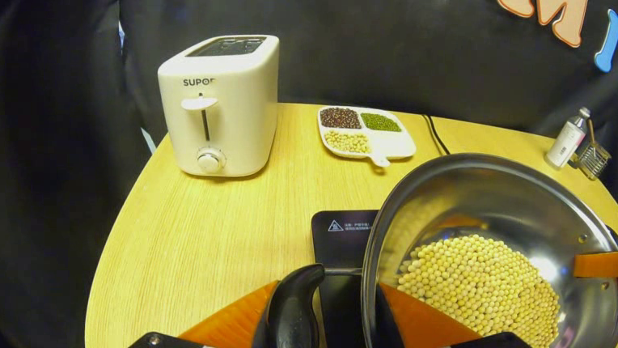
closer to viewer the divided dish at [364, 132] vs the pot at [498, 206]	The pot
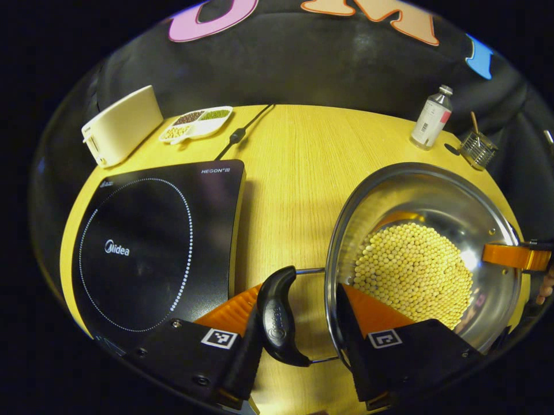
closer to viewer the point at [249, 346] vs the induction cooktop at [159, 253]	The point at [249, 346]
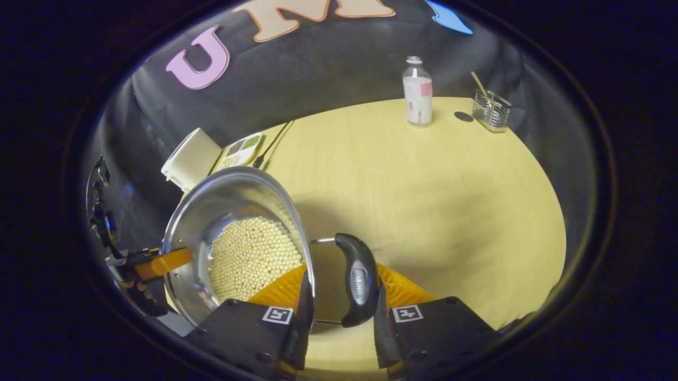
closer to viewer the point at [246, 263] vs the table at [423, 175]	The point at [246, 263]
